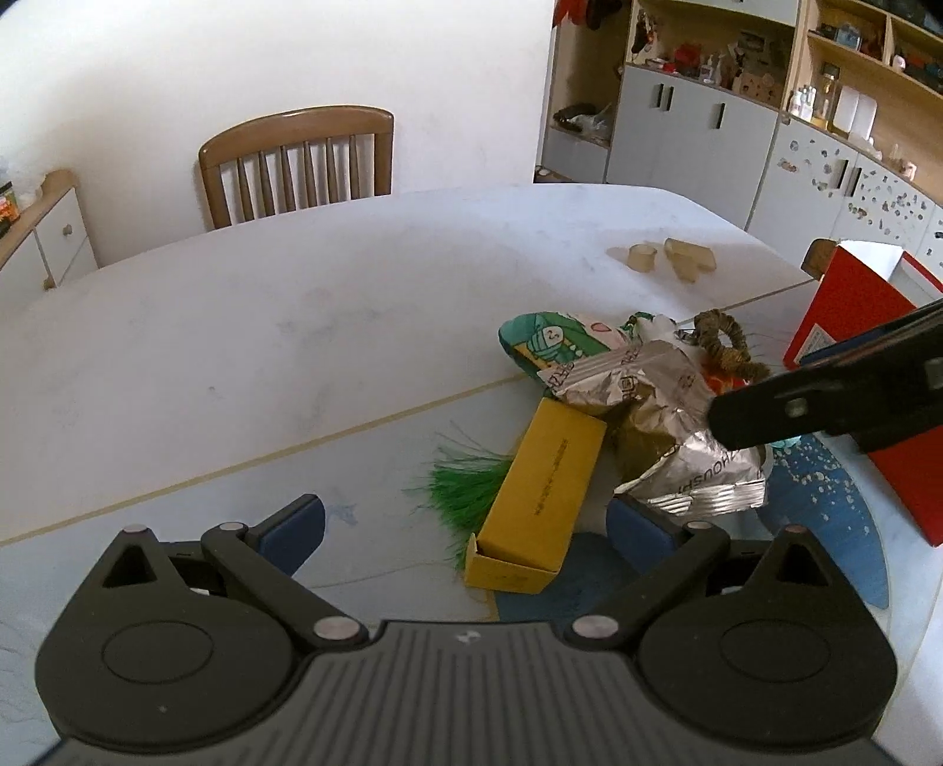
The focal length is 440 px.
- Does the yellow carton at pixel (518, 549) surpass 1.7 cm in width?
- Yep
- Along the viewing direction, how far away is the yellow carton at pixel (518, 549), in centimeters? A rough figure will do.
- 14 cm
